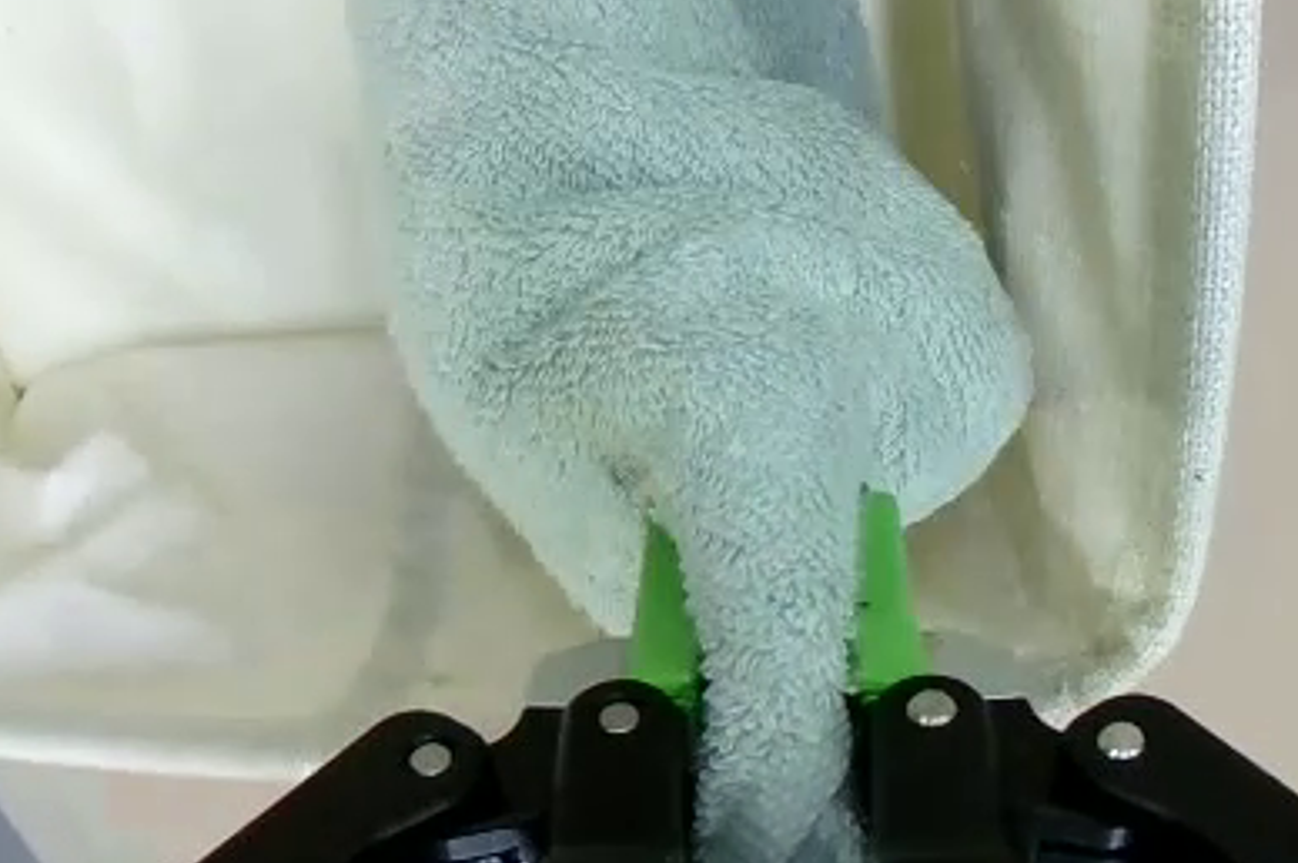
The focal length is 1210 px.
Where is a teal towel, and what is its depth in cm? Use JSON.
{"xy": [690, 309], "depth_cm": 14.3}
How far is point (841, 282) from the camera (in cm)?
15.0
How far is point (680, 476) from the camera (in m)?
0.132
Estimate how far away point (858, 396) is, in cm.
14.5
